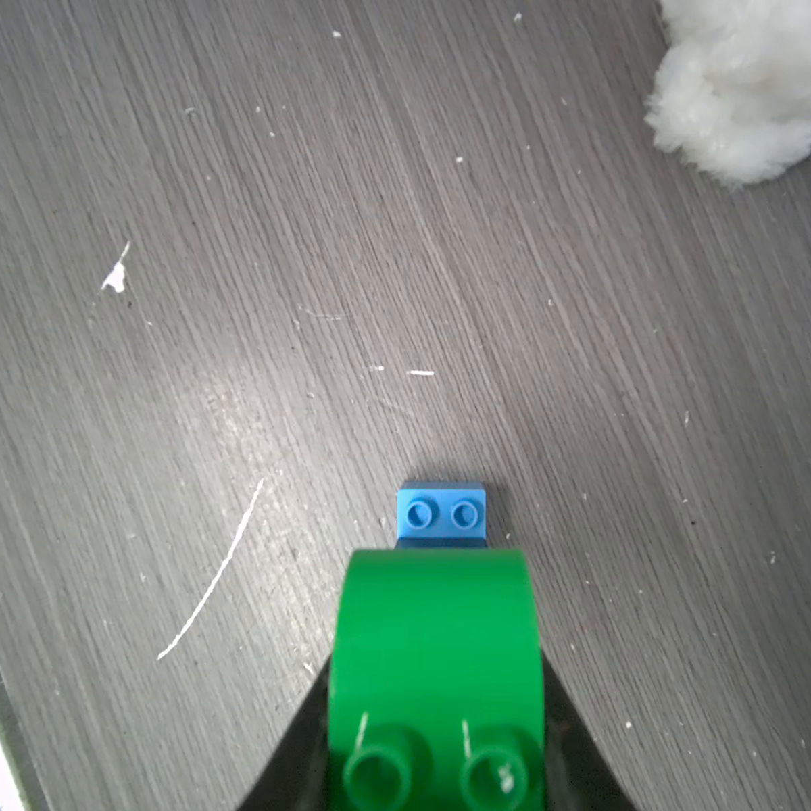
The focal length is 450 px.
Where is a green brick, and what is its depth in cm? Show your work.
Pixel: (438, 631)
Edge pixels: (330, 679), (542, 679)
Apparent size = 542 − 330 = 212 px
Physical size ≈ 3.2 cm
Depth = focal length × physical size ÷ apparent size = 450 × 3.2 ÷ 212 = 6.8 cm
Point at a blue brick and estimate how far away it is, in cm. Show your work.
Pixel: (440, 514)
Edge pixels: (397, 514), (486, 514)
Apparent size = 486 − 397 = 89 px
Physical size ≈ 3.1 cm
Depth = focal length × physical size ÷ apparent size = 450 × 3.1 ÷ 89 = 15.7 cm
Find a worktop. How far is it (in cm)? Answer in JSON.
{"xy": [732, 491], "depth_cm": 16.3}
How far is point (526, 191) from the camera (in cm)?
16.2
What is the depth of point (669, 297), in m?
0.161
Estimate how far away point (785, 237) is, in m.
0.160
